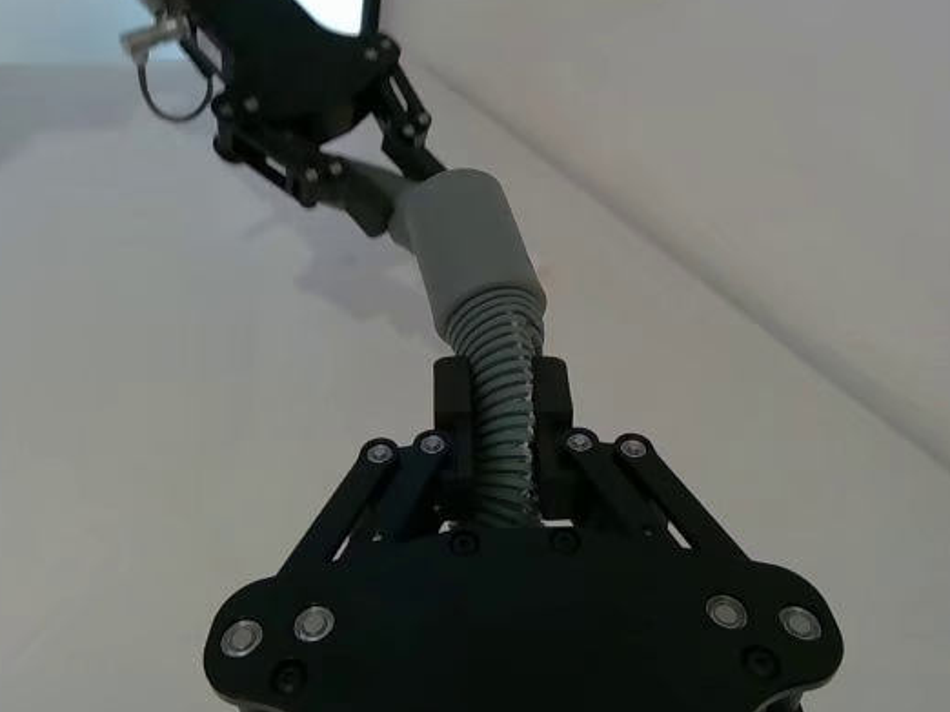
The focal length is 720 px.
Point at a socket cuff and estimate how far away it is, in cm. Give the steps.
Location: (468, 248)
Endpoints: (418, 269), (517, 231)
Apparent size = √((517 - 418)² + (269 - 231)²) = 106 px
Actual size ≈ 2.7 cm
Distance from the camera = focal length · actual size / apparent size = 720 · 2.7 / 106 = 18.3 cm
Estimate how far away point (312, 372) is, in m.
0.371
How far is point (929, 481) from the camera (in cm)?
34.7
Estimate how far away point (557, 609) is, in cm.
10.4
